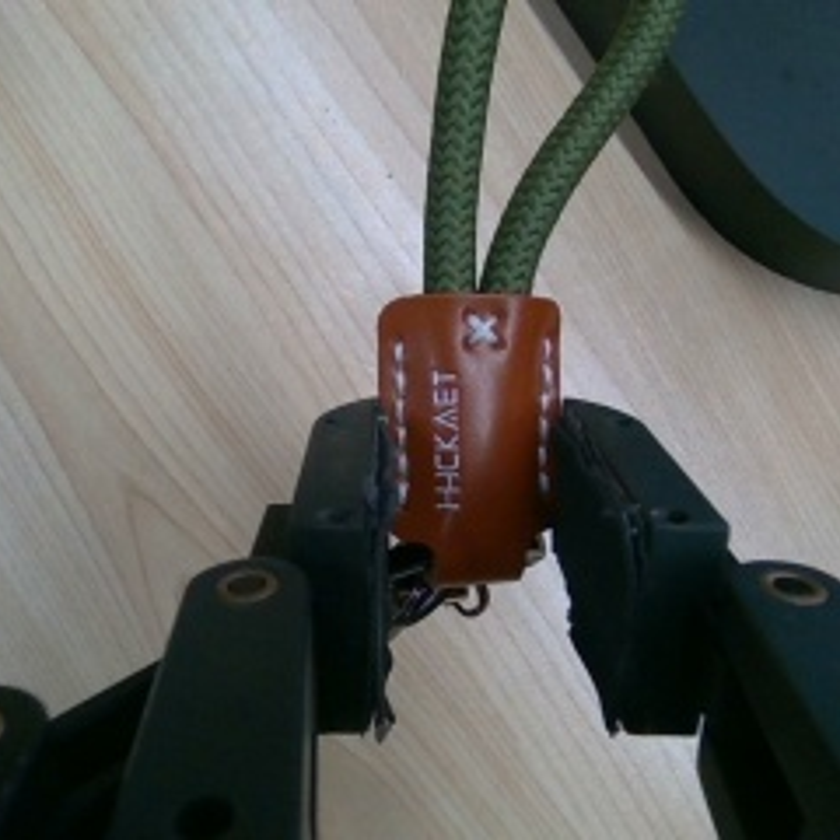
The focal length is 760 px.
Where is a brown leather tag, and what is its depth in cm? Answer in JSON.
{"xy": [467, 344], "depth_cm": 9.2}
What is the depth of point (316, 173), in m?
0.220
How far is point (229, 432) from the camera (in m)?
0.212
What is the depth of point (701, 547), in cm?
7.3
